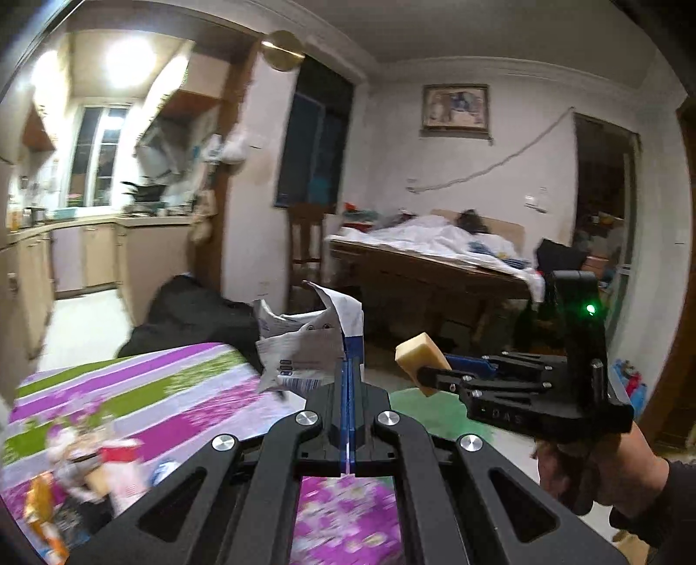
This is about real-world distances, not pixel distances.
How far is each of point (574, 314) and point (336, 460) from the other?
163 millimetres

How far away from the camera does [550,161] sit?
1330 millimetres

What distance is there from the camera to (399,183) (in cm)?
214.6

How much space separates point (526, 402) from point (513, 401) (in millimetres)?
10

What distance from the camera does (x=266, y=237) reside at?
1715 millimetres

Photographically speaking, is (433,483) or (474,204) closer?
(433,483)

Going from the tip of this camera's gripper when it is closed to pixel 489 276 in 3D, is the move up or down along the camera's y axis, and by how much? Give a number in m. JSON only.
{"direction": "up", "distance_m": 0.107}

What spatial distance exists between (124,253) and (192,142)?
109.1 centimetres

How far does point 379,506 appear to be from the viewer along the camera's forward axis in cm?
26.1

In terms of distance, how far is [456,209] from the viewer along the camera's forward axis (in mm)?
1882

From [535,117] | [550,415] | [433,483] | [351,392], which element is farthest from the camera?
[535,117]

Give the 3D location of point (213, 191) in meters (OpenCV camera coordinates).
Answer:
(-0.810, -0.645, 1.395)

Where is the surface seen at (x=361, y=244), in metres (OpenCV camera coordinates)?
(0.061, -0.227, 1.124)

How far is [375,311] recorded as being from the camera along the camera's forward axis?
1827mm

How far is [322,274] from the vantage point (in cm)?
202.1

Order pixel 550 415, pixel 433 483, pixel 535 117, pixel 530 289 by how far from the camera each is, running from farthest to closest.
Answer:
pixel 535 117, pixel 530 289, pixel 550 415, pixel 433 483

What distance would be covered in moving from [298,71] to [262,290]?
1748mm

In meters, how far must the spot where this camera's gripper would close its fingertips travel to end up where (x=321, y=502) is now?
0.26

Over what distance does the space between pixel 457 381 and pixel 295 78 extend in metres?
2.10

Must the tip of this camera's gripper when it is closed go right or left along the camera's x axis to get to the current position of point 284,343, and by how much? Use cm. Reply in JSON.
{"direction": "left", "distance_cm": 4.2}

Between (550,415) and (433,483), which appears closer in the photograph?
(433,483)

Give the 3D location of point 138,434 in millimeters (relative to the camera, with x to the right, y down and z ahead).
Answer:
(-314, 207, 271)

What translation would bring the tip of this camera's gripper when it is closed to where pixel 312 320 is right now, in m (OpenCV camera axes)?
(-0.023, -0.020, 0.043)

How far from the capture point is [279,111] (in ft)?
4.74

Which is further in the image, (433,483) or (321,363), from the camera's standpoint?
(321,363)

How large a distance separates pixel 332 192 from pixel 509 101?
176.6cm

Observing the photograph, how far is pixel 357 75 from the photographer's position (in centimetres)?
186.0
